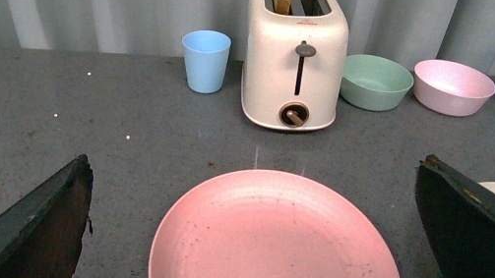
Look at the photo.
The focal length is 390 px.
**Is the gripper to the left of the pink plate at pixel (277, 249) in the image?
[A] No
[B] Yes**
B

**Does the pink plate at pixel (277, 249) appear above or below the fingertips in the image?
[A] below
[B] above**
A

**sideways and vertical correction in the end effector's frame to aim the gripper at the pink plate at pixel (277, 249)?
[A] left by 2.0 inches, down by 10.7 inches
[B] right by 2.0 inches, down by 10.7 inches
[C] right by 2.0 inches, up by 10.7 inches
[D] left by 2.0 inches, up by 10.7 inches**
B

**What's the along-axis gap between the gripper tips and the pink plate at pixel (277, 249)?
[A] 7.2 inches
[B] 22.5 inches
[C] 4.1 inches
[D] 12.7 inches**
A

